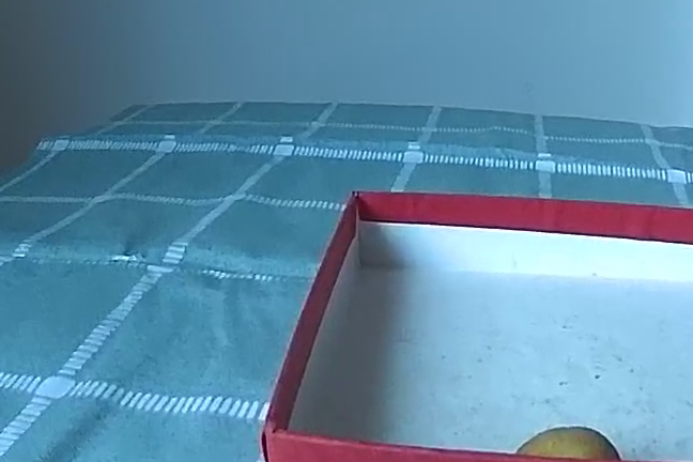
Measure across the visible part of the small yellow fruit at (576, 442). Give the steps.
Real size ≈ 2.3 cm
Opposite edges: (526, 440), (612, 445)
Size in the image = sqrt((612 - 526)^2 + (445 - 440)^2) = 86 px
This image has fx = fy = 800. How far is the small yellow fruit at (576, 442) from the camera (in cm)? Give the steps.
Distance from the camera = focal length * real size / size in the image = 800 * 2.3 / 86 = 21.4 cm
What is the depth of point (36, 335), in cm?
30.2
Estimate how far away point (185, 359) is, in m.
0.289
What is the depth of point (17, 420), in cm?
24.8
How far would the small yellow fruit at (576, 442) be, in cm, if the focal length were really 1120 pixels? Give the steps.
Distance from the camera = focal length * real size / size in the image = 1120 * 2.3 / 86 = 30.0 cm
